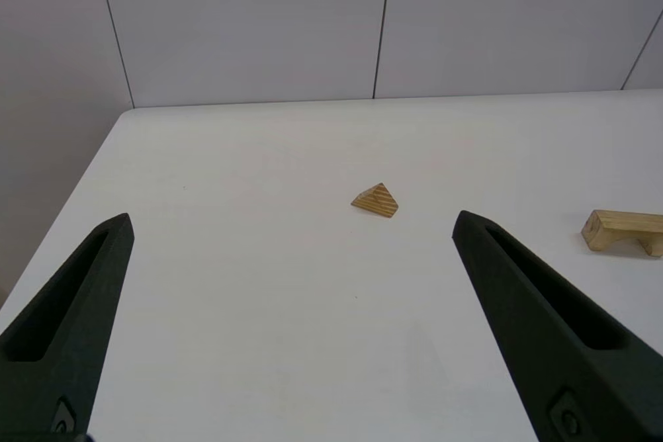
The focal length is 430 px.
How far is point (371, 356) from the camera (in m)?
0.334
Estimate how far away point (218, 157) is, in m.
0.581
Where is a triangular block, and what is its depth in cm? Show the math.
Location: (375, 199)
Edges: (362, 192), (397, 204)
Apparent size = √((397 − 362)² + (204 − 192)²) = 37 px
True size ≈ 4.1 cm
Distance from the camera = focal length × true size / apparent size = 430 × 4.1 / 37 = 47.6 cm
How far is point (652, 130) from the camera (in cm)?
60.1
